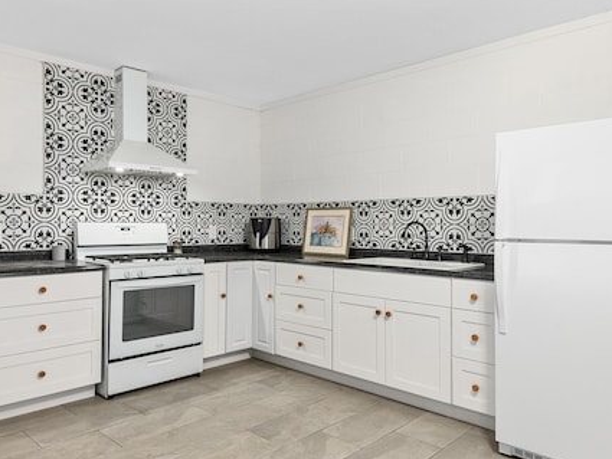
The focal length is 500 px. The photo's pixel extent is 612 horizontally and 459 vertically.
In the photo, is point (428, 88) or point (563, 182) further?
point (428, 88)

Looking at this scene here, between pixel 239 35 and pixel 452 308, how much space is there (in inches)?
81.7

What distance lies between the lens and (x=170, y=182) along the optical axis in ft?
13.4

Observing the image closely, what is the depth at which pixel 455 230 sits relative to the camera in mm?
3524

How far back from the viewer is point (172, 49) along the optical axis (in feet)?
10.7

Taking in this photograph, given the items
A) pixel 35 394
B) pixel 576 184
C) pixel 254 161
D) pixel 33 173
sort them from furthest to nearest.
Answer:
pixel 254 161, pixel 33 173, pixel 35 394, pixel 576 184

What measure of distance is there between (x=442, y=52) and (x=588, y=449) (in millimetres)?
2476

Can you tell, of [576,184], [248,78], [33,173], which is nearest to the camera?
[576,184]

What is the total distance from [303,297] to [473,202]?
1.33 m

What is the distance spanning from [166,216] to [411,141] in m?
2.04

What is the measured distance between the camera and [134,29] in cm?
289

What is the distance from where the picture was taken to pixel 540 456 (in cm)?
242

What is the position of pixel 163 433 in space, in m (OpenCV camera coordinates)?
(-0.76, 1.08, 2.59)

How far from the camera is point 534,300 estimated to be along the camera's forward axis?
7.89 ft

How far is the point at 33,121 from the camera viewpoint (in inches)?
127

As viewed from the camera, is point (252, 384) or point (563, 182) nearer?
point (563, 182)

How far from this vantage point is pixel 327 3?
266 centimetres

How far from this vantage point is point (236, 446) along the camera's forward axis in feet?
8.16

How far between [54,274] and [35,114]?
1.22 meters

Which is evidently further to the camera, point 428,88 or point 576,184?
point 428,88

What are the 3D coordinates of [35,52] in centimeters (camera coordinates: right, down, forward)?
(-186, -122, 317)

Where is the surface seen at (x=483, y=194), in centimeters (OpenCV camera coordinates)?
(114, -23, 340)

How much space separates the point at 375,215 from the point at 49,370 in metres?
2.53
